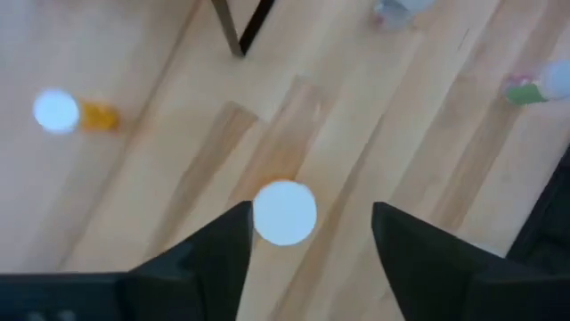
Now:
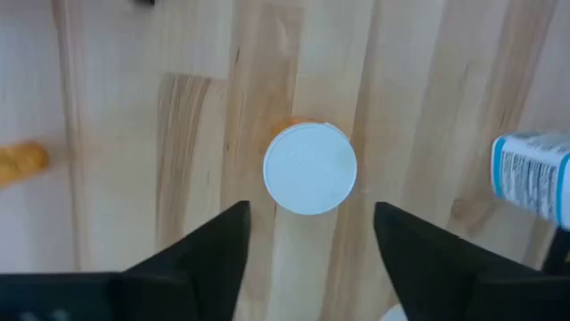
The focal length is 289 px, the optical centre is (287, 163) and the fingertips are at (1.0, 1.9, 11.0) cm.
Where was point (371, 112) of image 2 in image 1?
[355, 187]
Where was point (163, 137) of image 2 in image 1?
[206, 142]
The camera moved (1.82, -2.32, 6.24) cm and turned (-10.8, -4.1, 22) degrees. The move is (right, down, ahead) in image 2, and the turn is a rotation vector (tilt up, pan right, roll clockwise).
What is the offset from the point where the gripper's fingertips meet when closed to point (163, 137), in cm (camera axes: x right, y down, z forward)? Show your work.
Match in image 1: (206, 142)
Lens distortion: small
Without the rotation = (206, 142) rotated by (10.8, 4.1, -22) degrees = (214, 117)
Parallax in x = 214 - 163 = 51 px
Pixels from centre = 214 - 287 = -73 px
Depth = (focal length * move right - pixels from centre * move ahead) / parallax = (289 * 1.82 - (-73) * 6.24) / 51 = (525.98 - (-455.52)) / 51 = 981.5 / 51 = 19.2 cm
Right of the camera = (x - centre x) * depth / focal length = (163 - 287) * 19.2 / 289 = -8.2 cm
Down from the camera = (y - centre y) * depth / focal length = (137 - 163) * 19.2 / 289 = -1.7 cm
Offset = (right, down, depth) - fingertips = (-8.2, -1.7, 19.2) - (1.0, 1.9, 11.0) = (-9.2, -3.6, 8.2) cm
Would closing now pinch that exact spot? no
